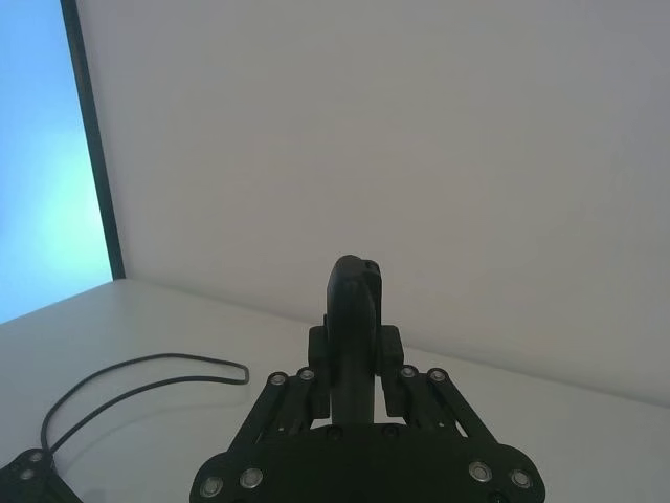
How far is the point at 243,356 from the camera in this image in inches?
20.49

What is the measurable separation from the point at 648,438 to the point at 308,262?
424 mm

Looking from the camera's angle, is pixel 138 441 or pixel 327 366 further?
pixel 138 441

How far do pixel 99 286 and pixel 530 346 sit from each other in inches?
27.52

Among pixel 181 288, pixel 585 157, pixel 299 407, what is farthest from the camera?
pixel 181 288

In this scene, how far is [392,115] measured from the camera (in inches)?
18.54

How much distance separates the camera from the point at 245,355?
0.52m

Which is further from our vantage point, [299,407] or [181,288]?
[181,288]

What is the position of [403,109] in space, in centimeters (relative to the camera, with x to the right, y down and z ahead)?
(8.0, -16.0, 46.4)

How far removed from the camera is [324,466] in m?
0.10

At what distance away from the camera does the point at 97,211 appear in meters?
0.73

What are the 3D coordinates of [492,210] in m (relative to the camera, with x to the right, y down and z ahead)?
(0.179, -0.047, 0.459)

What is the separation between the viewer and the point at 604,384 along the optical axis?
46.9cm

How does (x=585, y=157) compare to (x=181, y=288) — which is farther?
(x=181, y=288)

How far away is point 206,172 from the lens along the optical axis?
0.62m

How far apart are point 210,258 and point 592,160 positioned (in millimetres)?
538

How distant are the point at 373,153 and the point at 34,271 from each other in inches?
25.40

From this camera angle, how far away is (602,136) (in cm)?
39.3

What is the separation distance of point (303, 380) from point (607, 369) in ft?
1.50

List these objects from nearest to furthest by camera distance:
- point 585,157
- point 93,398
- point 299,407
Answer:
point 299,407 → point 585,157 → point 93,398

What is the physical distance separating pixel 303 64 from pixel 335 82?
1.89 inches

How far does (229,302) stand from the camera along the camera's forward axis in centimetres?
67.6

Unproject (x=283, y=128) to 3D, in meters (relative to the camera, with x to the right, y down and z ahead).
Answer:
(-0.064, -0.161, 0.537)
